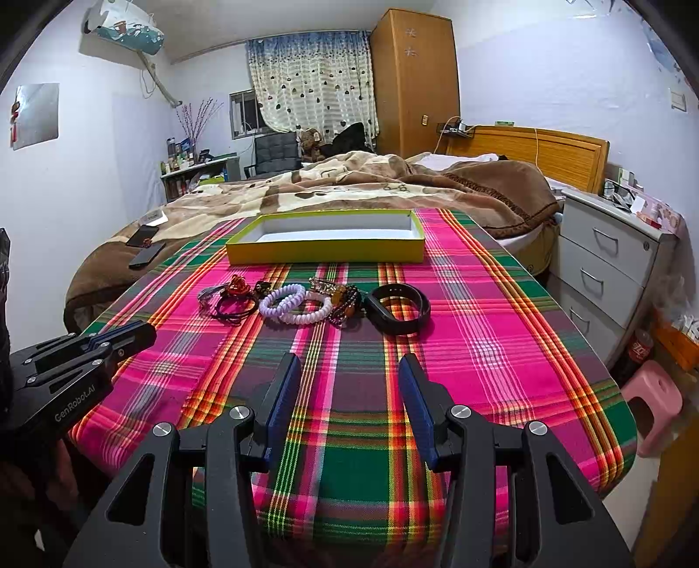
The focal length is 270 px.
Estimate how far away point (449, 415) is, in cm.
7.5
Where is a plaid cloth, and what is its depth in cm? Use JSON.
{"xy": [350, 478], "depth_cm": 12.3}
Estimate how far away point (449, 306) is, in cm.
26.0
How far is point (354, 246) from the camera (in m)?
0.342
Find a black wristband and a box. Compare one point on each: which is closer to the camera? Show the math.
Black wristband: pixel (379, 316), depth ≈ 23.0 cm
Box: pixel (355, 245), depth ≈ 34.1 cm
Depths: 23.0 < 34.1
Closer: black wristband
